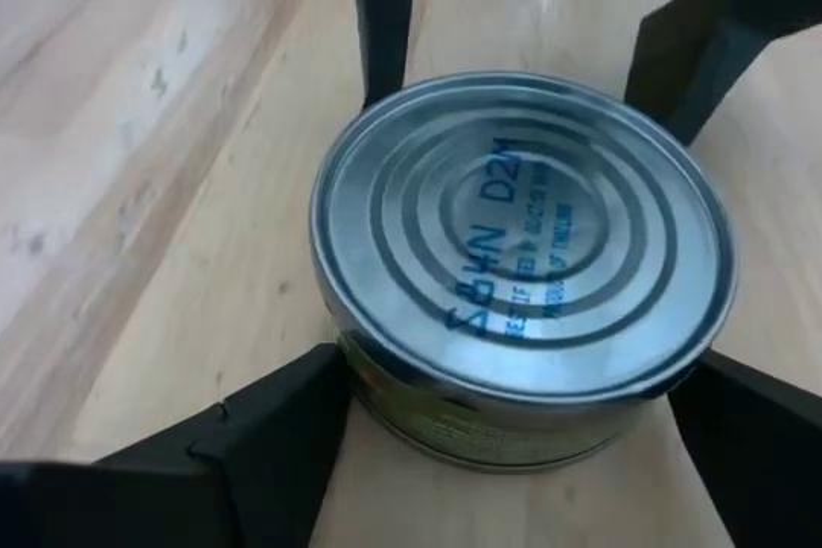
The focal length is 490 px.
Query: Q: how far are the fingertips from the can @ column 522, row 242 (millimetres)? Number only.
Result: 33
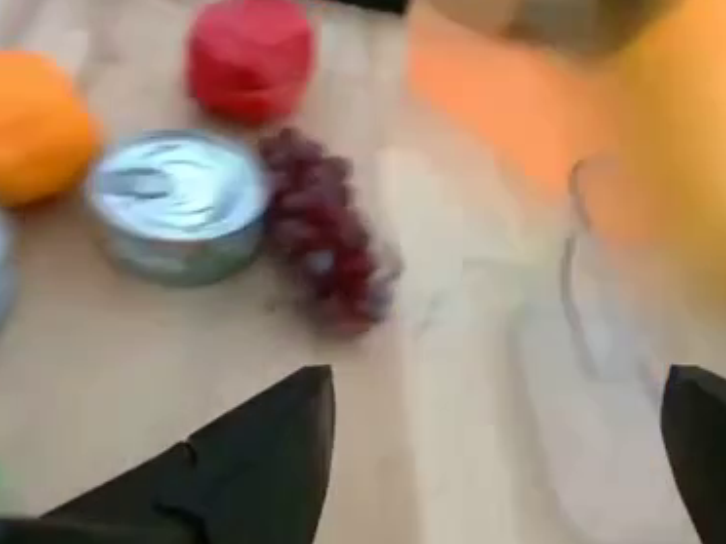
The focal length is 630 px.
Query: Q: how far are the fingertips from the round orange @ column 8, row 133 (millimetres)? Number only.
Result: 286
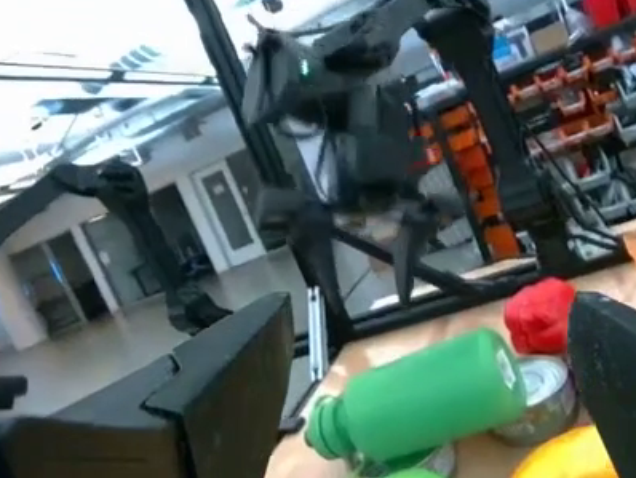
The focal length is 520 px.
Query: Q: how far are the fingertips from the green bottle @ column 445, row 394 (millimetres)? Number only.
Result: 297
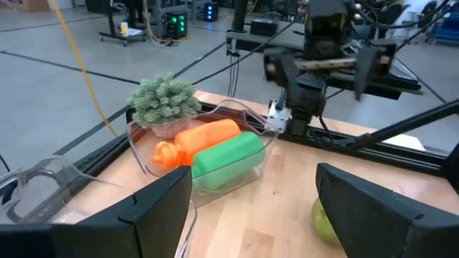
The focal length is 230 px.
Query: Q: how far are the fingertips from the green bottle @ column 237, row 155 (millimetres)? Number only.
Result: 320
